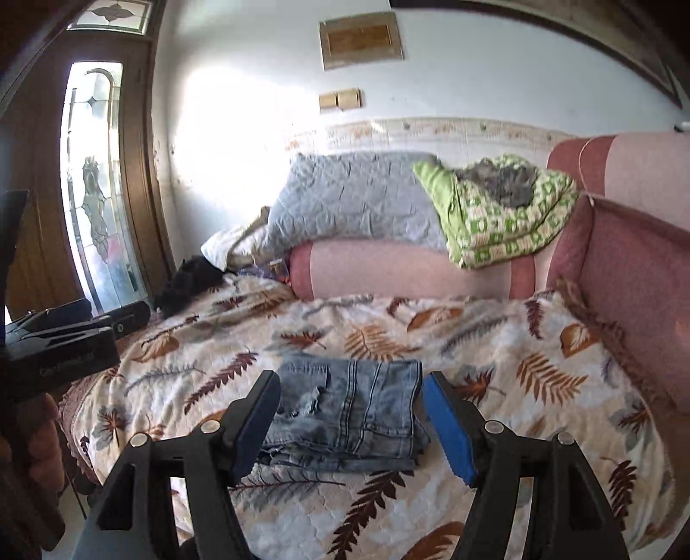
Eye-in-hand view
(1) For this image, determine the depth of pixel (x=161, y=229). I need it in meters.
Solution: Somewhere near 1.129 m.
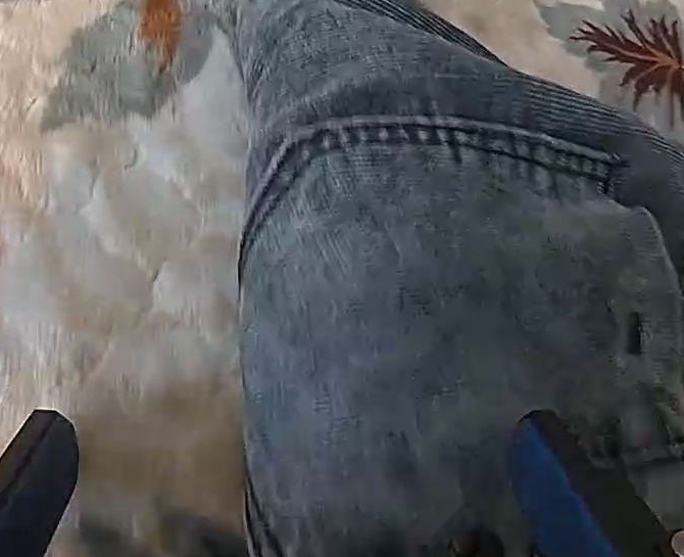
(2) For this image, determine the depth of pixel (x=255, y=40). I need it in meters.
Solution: Somewhere near 0.173 m.
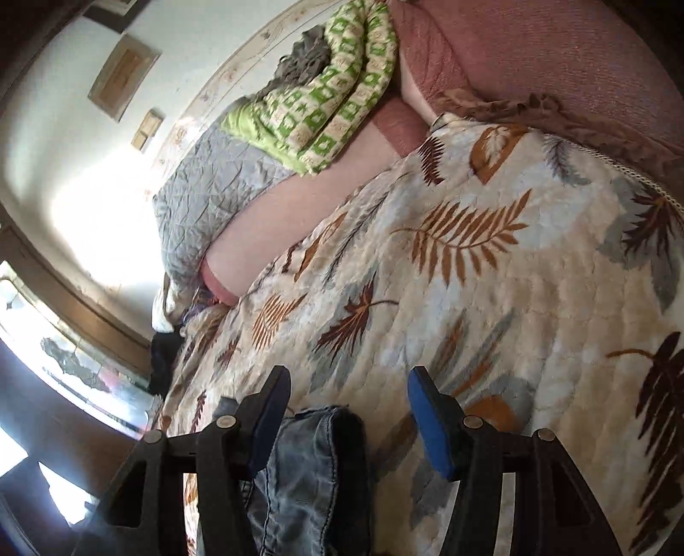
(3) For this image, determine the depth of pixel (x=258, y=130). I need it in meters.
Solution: Somewhere near 0.447 m.
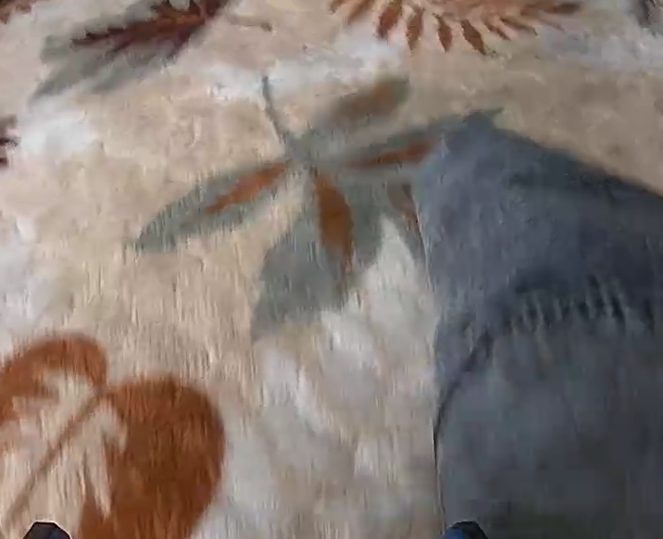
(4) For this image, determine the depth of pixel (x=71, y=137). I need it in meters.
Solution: Somewhere near 0.266 m.
